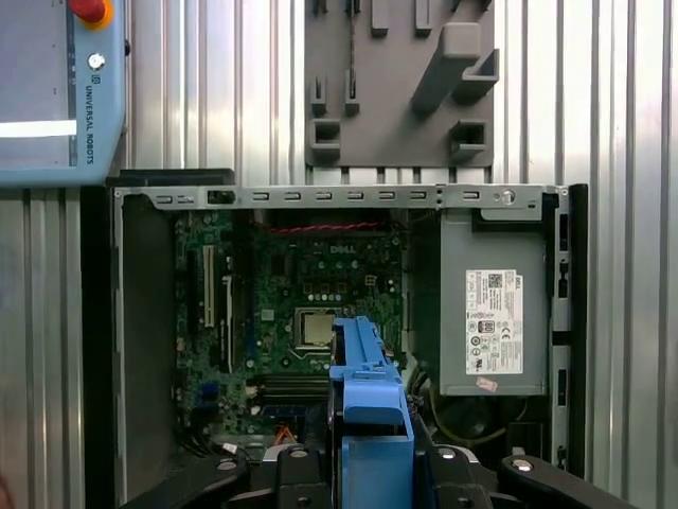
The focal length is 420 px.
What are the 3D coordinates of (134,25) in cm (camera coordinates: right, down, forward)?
(-22.6, -26.0, 46.0)

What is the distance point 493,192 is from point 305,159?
0.23 metres

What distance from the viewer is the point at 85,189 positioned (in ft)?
0.96

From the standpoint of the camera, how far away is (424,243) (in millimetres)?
375

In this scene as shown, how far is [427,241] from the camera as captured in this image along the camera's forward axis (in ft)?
1.19

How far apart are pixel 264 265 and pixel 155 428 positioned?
0.19 metres

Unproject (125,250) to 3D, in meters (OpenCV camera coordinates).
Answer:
(-0.155, -0.007, 0.306)

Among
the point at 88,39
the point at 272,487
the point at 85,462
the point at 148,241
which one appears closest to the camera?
the point at 272,487

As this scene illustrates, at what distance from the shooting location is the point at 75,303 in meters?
0.47

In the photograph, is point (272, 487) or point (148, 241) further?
point (148, 241)

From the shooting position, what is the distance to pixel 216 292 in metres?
0.44

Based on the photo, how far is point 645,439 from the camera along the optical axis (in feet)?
1.53

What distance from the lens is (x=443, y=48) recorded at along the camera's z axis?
319 millimetres

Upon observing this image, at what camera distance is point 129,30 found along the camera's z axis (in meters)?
0.46

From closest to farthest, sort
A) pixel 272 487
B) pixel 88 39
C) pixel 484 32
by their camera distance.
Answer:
1. pixel 272 487
2. pixel 88 39
3. pixel 484 32

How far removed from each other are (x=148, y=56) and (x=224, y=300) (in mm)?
293

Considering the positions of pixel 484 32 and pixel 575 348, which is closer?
pixel 575 348

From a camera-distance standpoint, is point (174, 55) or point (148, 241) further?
point (174, 55)

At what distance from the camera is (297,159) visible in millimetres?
461

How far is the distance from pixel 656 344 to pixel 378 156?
1.231 feet

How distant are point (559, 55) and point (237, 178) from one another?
15.06 inches

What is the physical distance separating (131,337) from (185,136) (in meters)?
0.24

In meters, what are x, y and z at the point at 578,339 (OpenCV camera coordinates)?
(0.172, 0.057, 0.297)
